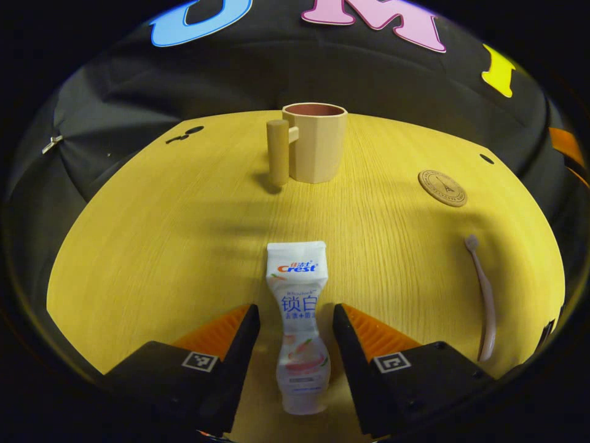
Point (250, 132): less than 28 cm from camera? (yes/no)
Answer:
no
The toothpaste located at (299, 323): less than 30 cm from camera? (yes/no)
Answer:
yes
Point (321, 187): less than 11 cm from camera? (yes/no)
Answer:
no
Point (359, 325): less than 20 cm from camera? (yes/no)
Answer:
yes
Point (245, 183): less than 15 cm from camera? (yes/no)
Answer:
no
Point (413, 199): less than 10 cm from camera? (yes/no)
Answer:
no
